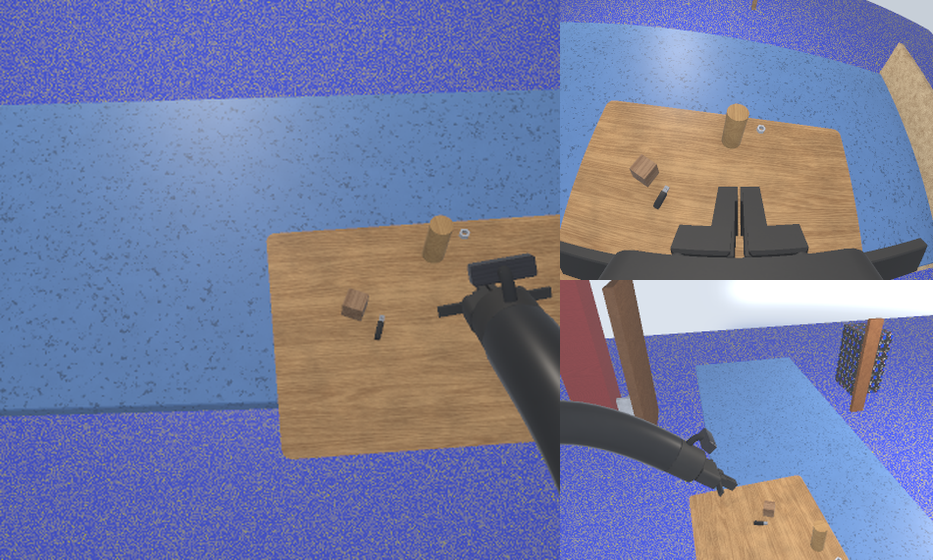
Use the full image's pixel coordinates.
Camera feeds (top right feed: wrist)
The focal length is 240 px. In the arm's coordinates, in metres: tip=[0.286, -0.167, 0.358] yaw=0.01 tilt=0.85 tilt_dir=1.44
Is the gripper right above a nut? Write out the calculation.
Nut: pixel (760, 131)
Spot straight below the gripper: (710, 259)
Offset right in the picture ≈ 0.090 m
Offset up in the picture ≈ 0.253 m
Picture right, in the arm's axes = (cos(yaw), sin(yaw)) = (cos(0.01), sin(0.01)) = (1.000, 0.010)
Picture up, in the arm's axes = (-sin(yaw), cos(yaw)) = (-0.010, 1.000)
Move = offset right * picture right + offset up * picture up = 0.090 * (1.000, 0.010) + 0.253 * (-0.010, 1.000) = (0.087, 0.254) m
New position = tip + move = (0.286, -0.167) + (0.087, 0.254) = (0.373, 0.087) m
Length of the move = sqrt(0.087^2 + 0.254^2) = 0.268 m
Lined up (within 0.02 m)? 0.268 >= 0.02, so no
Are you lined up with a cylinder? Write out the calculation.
Cylinder: pixel (735, 125)
Spot straight below the gripper: (710, 259)
Offset right in the picture ≈ 0.027 m
Offset up in the picture ≈ 0.210 m
Picture right, in the arm's axes = (cos(yaw), sin(yaw)) = (cos(0.01), sin(0.01)) = (1.000, 0.010)
Picture up, in the arm's axes = (-sin(yaw), cos(yaw)) = (-0.010, 1.000)
Move = offset right * picture right + offset up * picture up = 0.027 * (1.000, 0.010) + 0.210 * (-0.010, 1.000) = (0.025, 0.210) m
New position = tip + move = (0.286, -0.167) + (0.025, 0.210) = (0.311, 0.043) m
Length of the move = sqrt(0.025^2 + 0.210^2) = 0.211 m
Lined up (within 0.02 m)? 0.211 >= 0.02, so no
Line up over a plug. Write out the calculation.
Plug: pixel (661, 197)
Spot straight below the gripper: (710, 259)
Offset right in the picture ≈ -0.086 m
Offset up in the picture ≈ 0.094 m
Picture right, in the arm's axes = (cos(yaw), sin(yaw)) = (cos(0.01), sin(0.01)) = (1.000, 0.010)
Picture up, in the arm's axes = (-sin(yaw), cos(yaw)) = (-0.010, 1.000)
Move = offset right * picture right + offset up * picture up = -0.086 * (1.000, 0.010) + 0.094 * (-0.010, 1.000) = (-0.087, 0.093) m
New position = tip + move = (0.286, -0.167) + (-0.087, 0.093) = (0.199, -0.074) m
Length of the move = sqrt((-0.087)^2 + 0.093^2) = 0.127 m
Already lined up (within 0.02 m)? 0.127 >= 0.02, so no
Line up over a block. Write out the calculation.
Block: pixel (644, 170)
Spot straight below the gripper: (710, 259)
Offset right in the picture ≈ -0.118 m
Offset up in the picture ≈ 0.129 m
Picture right, in the arm's axes = (cos(yaw), sin(yaw)) = (cos(0.01), sin(0.01)) = (1.000, 0.010)
Picture up, in the arm's axes = (-sin(yaw), cos(yaw)) = (-0.010, 1.000)
Move = offset right * picture right + offset up * picture up = -0.118 * (1.000, 0.010) + 0.129 * (-0.010, 1.000) = (-0.119, 0.128) m
New position = tip + move = (0.286, -0.167) + (-0.119, 0.128) = (0.167, -0.039) m
Length of the move = sqrt((-0.119)^2 + 0.128^2) = 0.175 m
Already lined up (within 0.02 m)? 0.175 >= 0.02, so no
